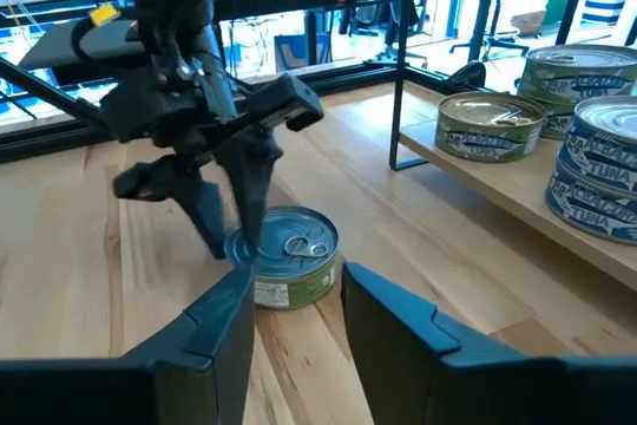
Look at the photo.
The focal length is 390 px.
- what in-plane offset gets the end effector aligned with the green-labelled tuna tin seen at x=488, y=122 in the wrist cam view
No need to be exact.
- 17 centimetres right and 1 centimetre up
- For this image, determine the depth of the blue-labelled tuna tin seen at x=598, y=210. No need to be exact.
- 23 centimetres
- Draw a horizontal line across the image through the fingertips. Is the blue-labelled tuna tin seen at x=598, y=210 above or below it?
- above
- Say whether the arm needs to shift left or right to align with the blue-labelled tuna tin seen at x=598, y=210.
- right
